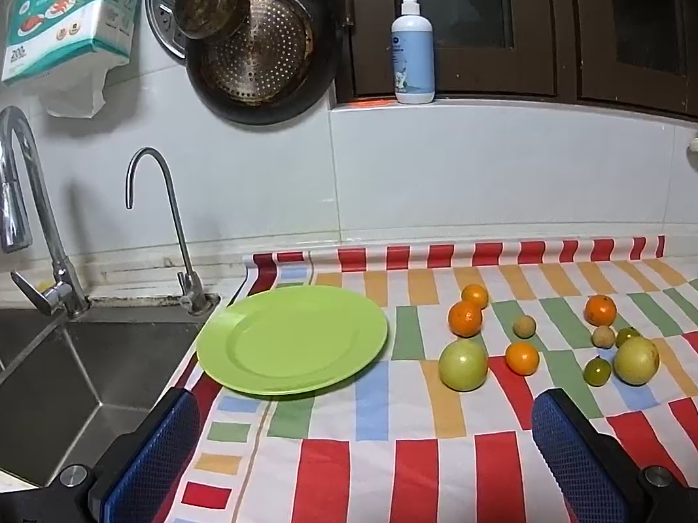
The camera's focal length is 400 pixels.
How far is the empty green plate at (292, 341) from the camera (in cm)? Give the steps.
Physical size ≈ 21.7 cm
Opposite edges: (196, 356), (388, 325)
Size in the image = sqrt((388 - 196)^2 + (356 - 325)^2) = 194 px
Distance from the camera = focal length * physical size / size in the image = 400 * 21.7 / 194 = 44.7 cm
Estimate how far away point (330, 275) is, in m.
0.61
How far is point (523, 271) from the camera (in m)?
0.58
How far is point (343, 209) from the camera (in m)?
0.60
